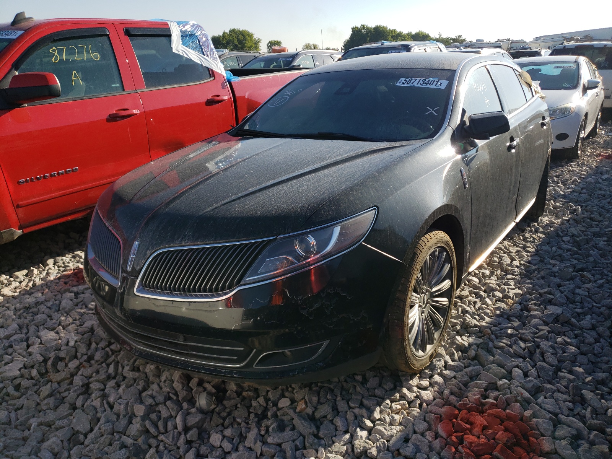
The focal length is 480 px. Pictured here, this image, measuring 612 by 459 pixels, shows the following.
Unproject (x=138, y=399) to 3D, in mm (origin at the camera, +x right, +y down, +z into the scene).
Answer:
(-901, 915, 2570)

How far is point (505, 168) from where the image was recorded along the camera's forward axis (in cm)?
341

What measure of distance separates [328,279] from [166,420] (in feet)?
3.90

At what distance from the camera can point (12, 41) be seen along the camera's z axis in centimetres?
370

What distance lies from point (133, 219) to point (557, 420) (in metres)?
2.28

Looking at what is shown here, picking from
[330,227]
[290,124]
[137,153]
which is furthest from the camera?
[137,153]

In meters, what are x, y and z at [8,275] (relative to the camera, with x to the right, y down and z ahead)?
(-2.44, 0.38, 3.92)

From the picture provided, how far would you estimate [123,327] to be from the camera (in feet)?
7.64

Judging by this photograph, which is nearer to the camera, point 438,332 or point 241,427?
point 241,427

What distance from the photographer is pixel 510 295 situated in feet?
11.4

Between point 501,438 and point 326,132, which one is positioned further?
point 326,132

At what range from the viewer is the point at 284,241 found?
6.57ft

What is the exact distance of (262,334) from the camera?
2.00 metres

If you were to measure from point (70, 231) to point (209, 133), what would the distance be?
5.45 ft

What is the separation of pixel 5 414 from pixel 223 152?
73.9 inches

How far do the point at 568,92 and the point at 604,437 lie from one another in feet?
24.3

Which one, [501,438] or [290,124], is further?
[290,124]

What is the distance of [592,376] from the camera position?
103 inches

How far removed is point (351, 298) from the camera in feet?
6.71

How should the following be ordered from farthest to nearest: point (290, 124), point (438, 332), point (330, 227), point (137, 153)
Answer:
1. point (137, 153)
2. point (290, 124)
3. point (438, 332)
4. point (330, 227)

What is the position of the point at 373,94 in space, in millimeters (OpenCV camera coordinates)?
(460, -917, 3244)

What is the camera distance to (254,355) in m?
2.06

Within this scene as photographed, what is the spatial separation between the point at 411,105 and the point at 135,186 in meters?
1.77
